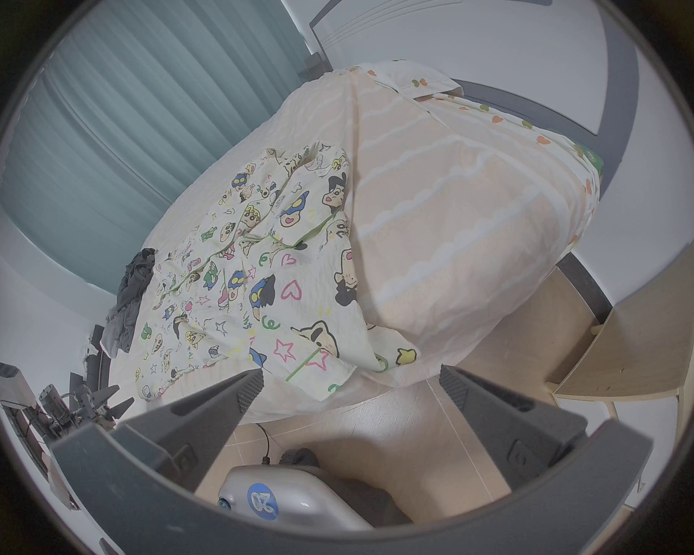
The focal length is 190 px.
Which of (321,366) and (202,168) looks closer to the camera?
(321,366)

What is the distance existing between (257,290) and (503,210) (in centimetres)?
28.2

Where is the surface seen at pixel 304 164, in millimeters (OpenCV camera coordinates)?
(-73, -201, 298)

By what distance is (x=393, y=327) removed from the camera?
17.1 cm

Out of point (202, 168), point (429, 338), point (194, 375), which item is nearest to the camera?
point (429, 338)

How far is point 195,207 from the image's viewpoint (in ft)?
1.98

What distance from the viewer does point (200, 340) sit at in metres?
0.22

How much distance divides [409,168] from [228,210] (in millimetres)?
373

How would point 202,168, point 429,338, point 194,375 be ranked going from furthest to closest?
1. point 202,168
2. point 194,375
3. point 429,338

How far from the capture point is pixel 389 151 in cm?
24.9

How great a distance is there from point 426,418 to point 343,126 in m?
0.72

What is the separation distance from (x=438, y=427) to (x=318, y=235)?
1.873ft

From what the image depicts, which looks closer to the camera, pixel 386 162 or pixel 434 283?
pixel 434 283

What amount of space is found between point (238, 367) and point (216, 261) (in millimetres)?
199

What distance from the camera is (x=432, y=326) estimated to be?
0.18 meters

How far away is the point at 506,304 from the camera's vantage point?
7.83 inches

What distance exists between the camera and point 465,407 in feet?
0.21

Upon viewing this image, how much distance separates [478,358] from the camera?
0.43m

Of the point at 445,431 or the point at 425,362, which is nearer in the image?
the point at 425,362

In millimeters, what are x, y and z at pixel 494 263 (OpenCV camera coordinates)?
(145, -14, 154)

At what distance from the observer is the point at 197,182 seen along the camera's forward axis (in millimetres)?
919

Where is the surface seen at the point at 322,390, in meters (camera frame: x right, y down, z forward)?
(-0.022, 0.104, 0.157)

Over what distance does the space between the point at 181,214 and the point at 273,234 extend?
2.972 ft
